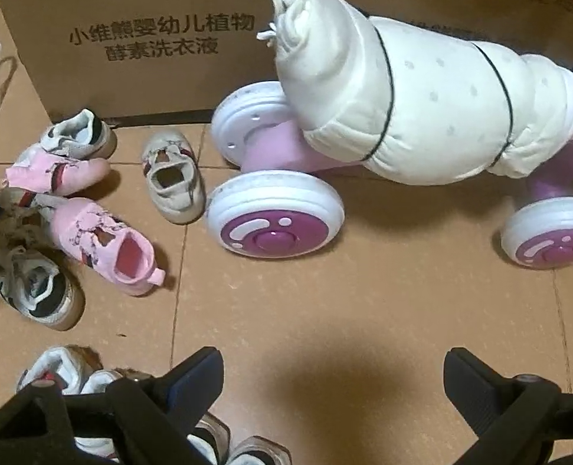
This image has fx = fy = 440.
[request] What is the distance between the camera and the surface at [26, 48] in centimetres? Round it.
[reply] 43 centimetres
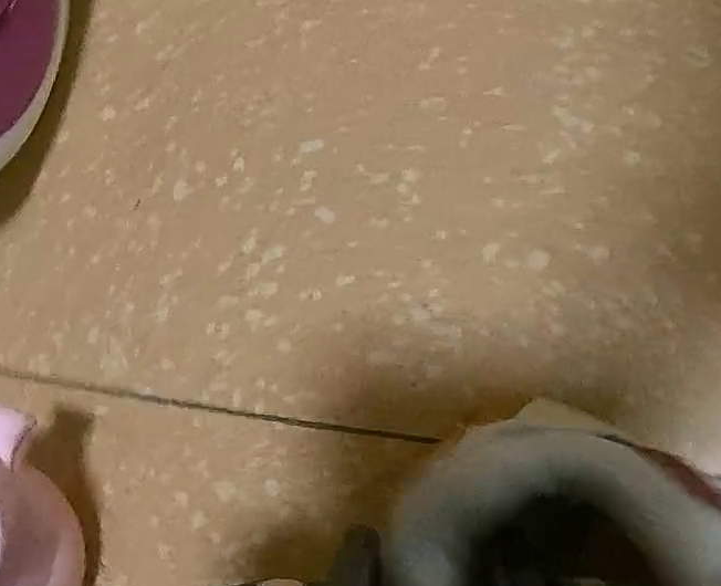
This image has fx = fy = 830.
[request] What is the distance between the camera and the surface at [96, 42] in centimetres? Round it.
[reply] 28 centimetres
